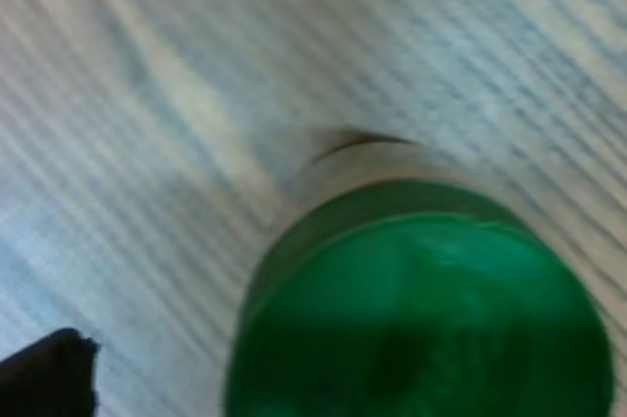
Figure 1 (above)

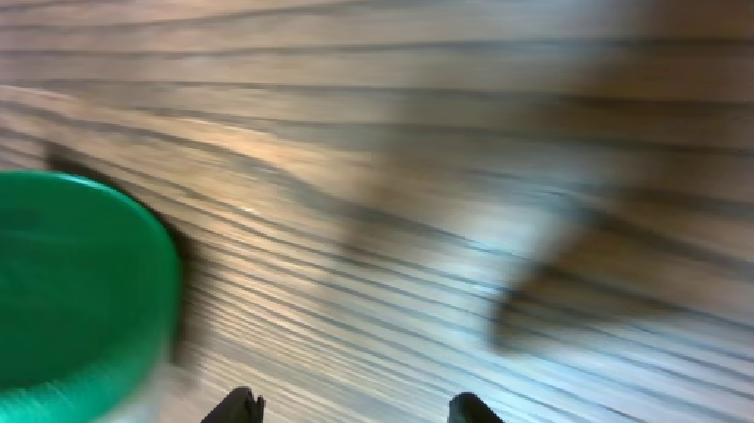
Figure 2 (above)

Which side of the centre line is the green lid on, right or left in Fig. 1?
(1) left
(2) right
(2) right

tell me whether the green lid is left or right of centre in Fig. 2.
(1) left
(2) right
(1) left

